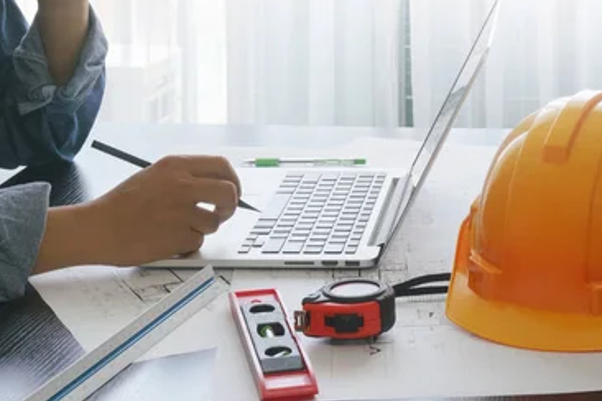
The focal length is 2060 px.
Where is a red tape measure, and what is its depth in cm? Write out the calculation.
Pixel: (359, 306)
Edge pixels: (293, 324), (449, 278)
Span in pixels = √((449 - 293)² + (324 - 278)²) = 163 px
True span ≈ 13.5 cm
Depth = focal length × true span / span in pixels = 2060 × 13.5 / 163 = 170.6 cm
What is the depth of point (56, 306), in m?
1.830
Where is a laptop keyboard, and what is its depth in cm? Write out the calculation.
Pixel: (316, 214)
Edge pixels: (239, 248), (384, 183)
Span in pixels = √((384 - 239)² + (248 - 183)²) = 159 px
True span ≈ 16.1 cm
Depth = focal length × true span / span in pixels = 2060 × 16.1 / 159 = 208.6 cm
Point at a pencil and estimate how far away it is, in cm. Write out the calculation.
Pixel: (142, 163)
Edge pixels: (91, 142), (257, 211)
Span in pixels = √((257 - 91)² + (211 - 142)²) = 180 px
True span ≈ 19.6 cm
Depth = focal length × true span / span in pixels = 2060 × 19.6 / 180 = 224.3 cm
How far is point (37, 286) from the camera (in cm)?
188.4
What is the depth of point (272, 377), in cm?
164.1
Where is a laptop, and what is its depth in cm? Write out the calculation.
Pixel: (331, 201)
Edge pixels: (163, 267), (489, 50)
Span in pixels = √((489 - 163)² + (267 - 50)²) = 392 px
True span ≈ 39.1 cm
Depth = focal length × true span / span in pixels = 2060 × 39.1 / 392 = 205.5 cm
